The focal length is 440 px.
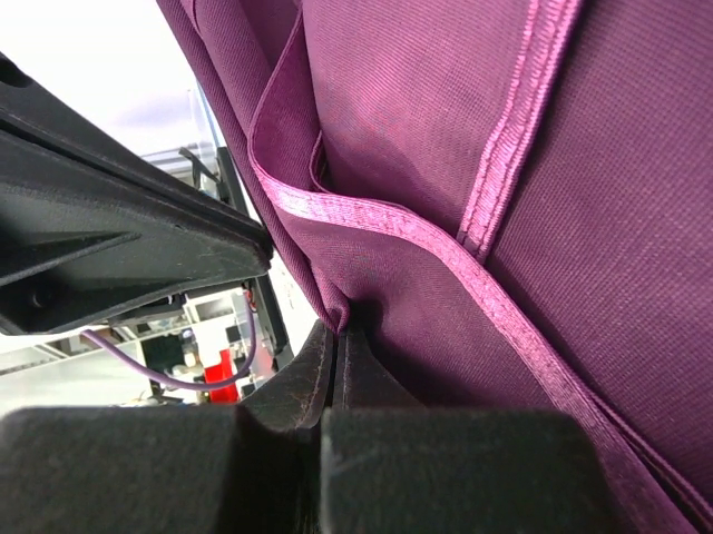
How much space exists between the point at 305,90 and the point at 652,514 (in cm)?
11.4

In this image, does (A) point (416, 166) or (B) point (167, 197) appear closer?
(A) point (416, 166)

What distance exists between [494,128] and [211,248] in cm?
8.4

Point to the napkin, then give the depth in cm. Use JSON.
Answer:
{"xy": [468, 134], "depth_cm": 7.3}

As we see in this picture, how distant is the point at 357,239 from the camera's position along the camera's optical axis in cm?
10.5

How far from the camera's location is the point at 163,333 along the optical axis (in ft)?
7.775

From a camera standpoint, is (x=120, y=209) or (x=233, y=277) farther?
(x=233, y=277)

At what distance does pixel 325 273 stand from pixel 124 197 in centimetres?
5.7

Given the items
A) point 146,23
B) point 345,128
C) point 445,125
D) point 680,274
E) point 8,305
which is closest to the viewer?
point 680,274

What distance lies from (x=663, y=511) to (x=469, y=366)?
4.0cm

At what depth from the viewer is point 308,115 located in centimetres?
11.7

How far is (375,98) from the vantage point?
0.297 feet

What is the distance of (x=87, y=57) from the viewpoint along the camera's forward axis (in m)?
0.494

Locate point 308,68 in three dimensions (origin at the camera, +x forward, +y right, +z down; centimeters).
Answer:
(11.6, -1.4, -5.4)

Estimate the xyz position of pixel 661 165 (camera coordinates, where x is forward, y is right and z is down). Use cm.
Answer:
(5.0, 3.5, -1.2)

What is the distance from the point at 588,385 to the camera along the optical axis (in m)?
0.066

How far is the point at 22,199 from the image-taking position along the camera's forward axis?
0.360 feet

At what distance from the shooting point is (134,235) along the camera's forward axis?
118 mm
